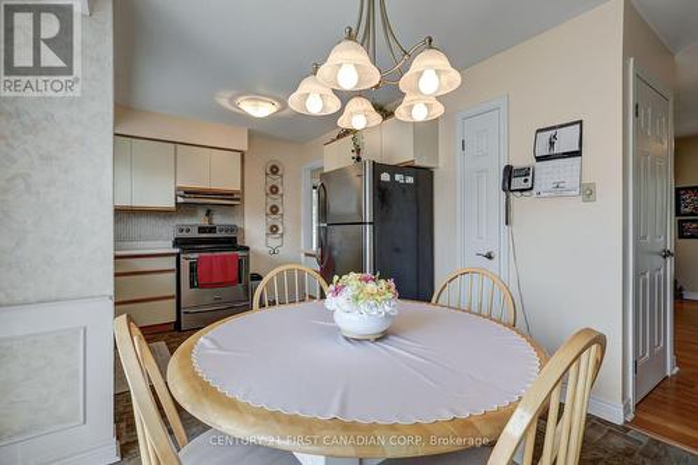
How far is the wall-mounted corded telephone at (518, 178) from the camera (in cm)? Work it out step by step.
Edges: (502, 178), (533, 178)
True size across the line of sight ~ 21.6 cm
Size in the image = 533 - 502 = 31 px
Focal length ~ 340 px
Depth = focal length * true size / size in the image = 340 * 21.6 / 31 = 236.9 cm
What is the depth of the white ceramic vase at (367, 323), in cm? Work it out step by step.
Edges: (333, 316), (393, 320)
True size across the line of sight ~ 20.2 cm
Size in the image = sqrt((393 - 333)**2 + (320 - 316)**2) = 60 px
Depth = focal length * true size / size in the image = 340 * 20.2 / 60 = 114.5 cm
